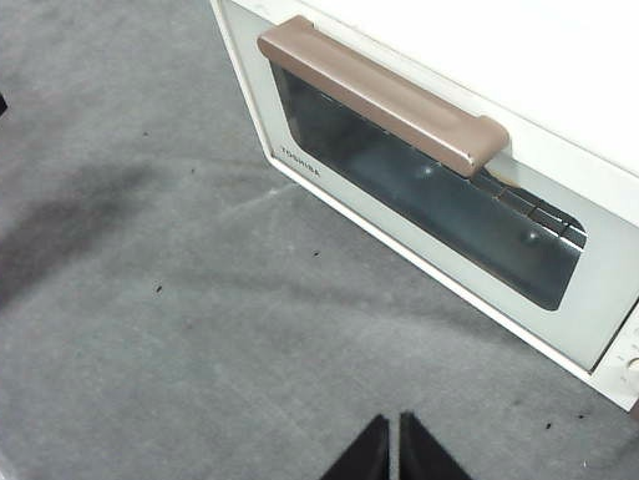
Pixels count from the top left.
The handle is approximately 24 millimeters in width.
For the handle versus the oven, closer to the camera is the handle.
Straight-line distance, the oven at [581, 312] to the handle at [381, 99]: 156 millimeters.
